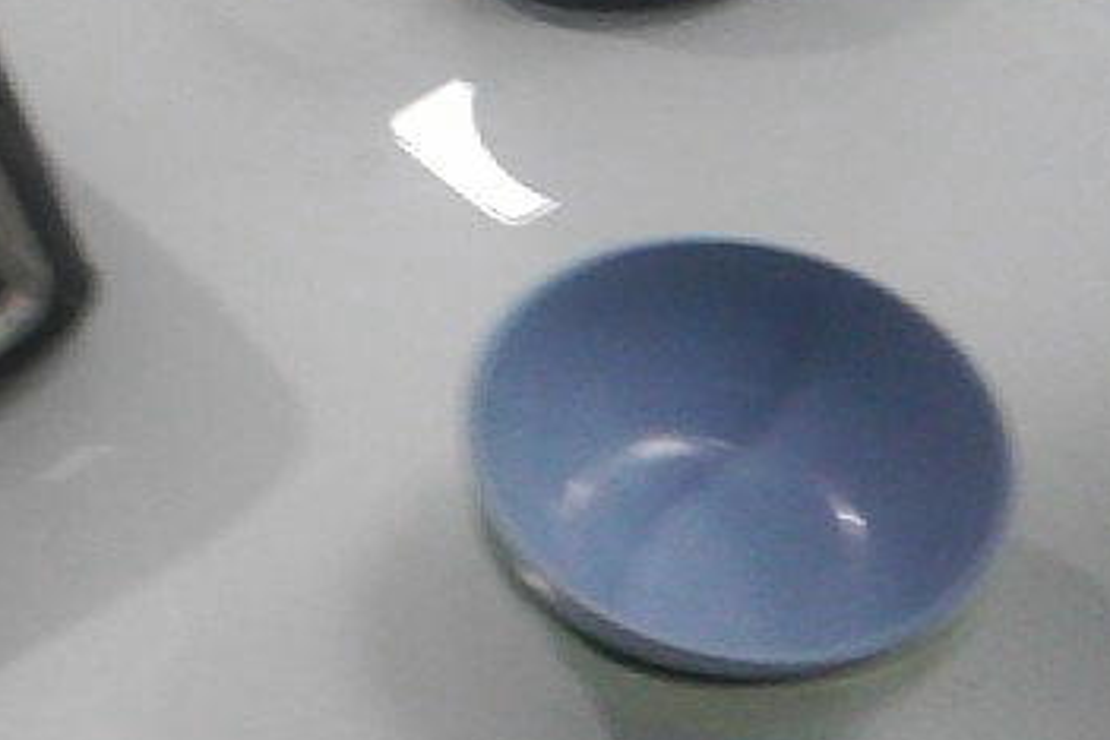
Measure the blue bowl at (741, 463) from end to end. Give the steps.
Physical span ≈ 13.1 cm
Edge pixels: (475, 460), (1010, 460)
Span in the image = 1010 − 475 = 535 px
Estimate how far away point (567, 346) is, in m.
0.43
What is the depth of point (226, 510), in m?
0.50
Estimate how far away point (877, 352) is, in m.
0.42
